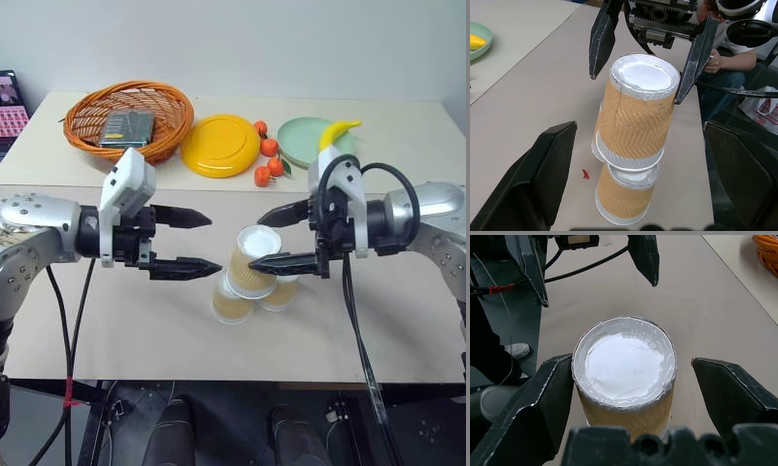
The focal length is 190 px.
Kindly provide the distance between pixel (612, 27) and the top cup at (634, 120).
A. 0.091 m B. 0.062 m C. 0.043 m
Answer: A.
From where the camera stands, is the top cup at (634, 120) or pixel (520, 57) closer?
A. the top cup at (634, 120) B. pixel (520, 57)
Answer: A.
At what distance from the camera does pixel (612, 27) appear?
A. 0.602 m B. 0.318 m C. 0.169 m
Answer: C.
